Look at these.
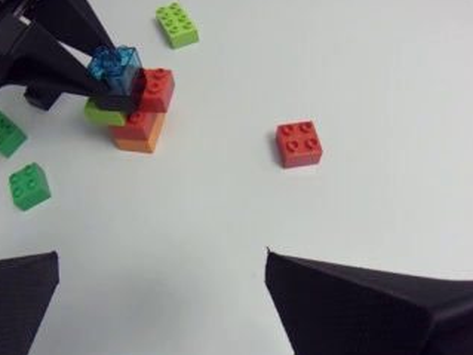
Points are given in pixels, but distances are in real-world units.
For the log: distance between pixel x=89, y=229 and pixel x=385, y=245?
24.0 cm
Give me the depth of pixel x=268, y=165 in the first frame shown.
28.3 cm
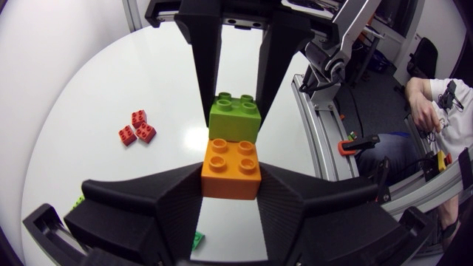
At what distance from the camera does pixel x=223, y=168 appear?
8.4 cm
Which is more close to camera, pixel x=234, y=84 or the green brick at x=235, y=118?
the green brick at x=235, y=118
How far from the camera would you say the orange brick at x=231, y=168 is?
8.8 cm
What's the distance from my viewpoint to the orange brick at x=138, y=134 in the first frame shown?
26.8 cm
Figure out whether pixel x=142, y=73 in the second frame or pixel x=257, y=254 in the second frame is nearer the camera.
pixel x=257, y=254 in the second frame
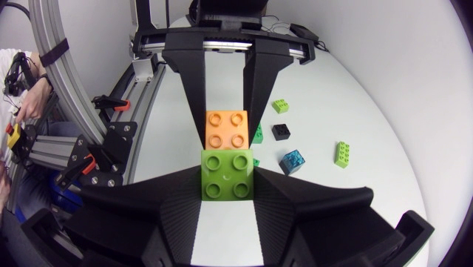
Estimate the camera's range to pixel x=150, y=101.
39.0 cm
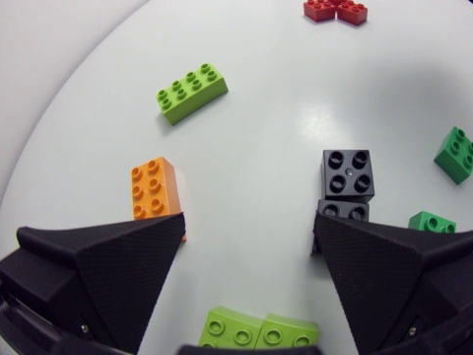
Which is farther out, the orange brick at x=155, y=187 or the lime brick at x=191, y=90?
the lime brick
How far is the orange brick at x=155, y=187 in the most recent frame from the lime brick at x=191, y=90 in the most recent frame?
9.3 cm
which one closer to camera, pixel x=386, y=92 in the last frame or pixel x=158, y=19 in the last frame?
pixel x=386, y=92 in the last frame
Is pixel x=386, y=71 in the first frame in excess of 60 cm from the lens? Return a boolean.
false
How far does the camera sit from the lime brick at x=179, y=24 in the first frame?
34.7 cm
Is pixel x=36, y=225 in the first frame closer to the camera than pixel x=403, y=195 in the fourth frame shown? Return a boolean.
false
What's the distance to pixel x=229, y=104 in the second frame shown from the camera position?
10.2 cm
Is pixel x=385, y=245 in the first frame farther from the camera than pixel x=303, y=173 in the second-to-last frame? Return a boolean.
false
